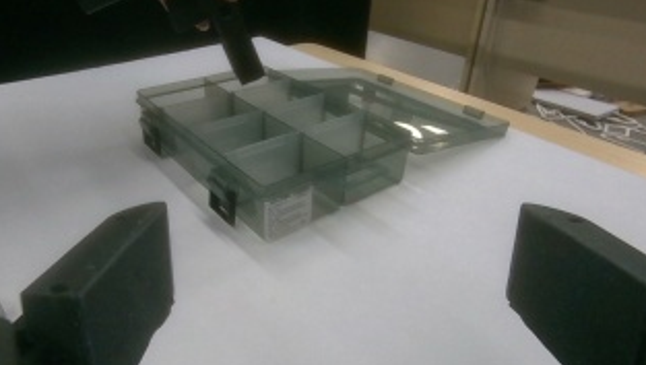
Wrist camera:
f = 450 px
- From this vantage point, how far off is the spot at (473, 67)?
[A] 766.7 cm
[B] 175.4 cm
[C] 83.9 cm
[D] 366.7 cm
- [B]
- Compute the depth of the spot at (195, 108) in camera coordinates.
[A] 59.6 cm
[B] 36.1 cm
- [B]
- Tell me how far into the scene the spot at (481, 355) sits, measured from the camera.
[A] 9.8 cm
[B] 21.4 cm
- [B]
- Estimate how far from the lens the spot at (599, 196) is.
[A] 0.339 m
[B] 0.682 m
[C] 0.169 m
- [A]
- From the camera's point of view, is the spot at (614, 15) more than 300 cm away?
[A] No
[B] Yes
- [A]
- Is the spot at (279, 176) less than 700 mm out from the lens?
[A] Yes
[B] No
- [A]
